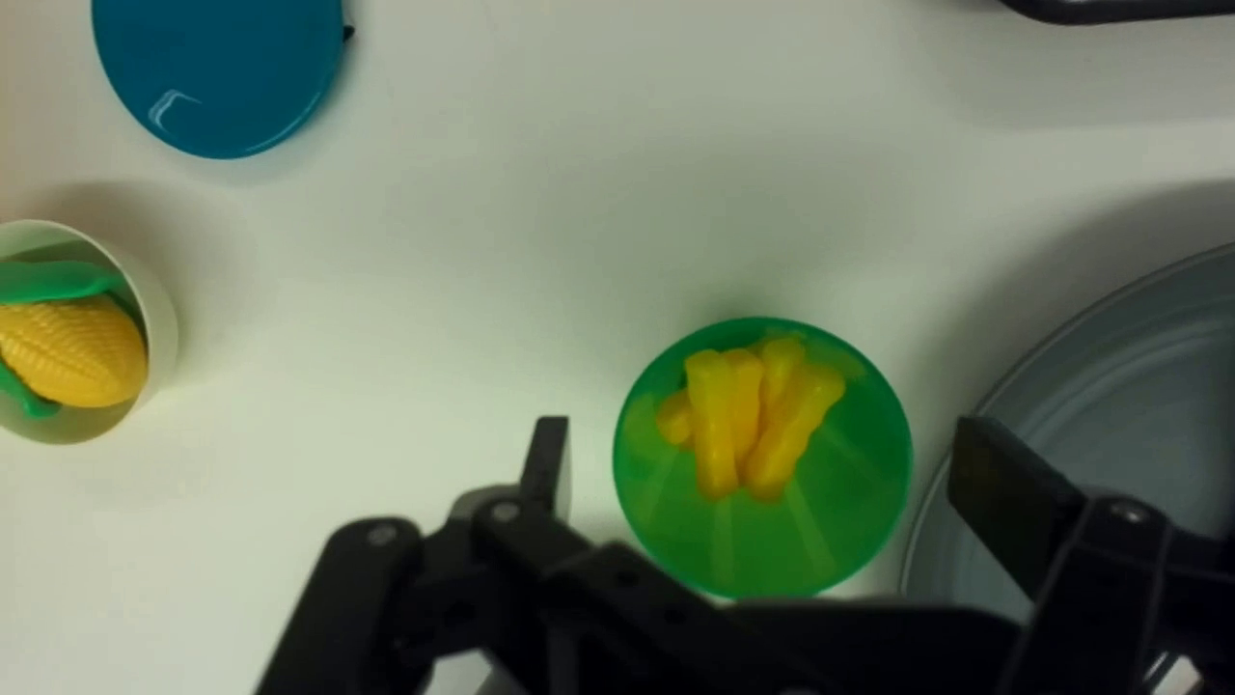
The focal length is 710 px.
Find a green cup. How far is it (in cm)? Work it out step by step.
Location: (855, 491)
Edges: (612, 458), (913, 458)
Apparent size = 913 - 612 = 301 px
True size ≈ 8.4 cm
Distance = focal length · true size / apparent size = 710 · 8.4 / 301 = 19.8 cm
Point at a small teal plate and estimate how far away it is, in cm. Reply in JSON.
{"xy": [227, 68], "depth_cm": 25.8}
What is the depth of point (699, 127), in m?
0.25
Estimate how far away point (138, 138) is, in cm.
27.3
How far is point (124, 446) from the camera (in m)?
0.29
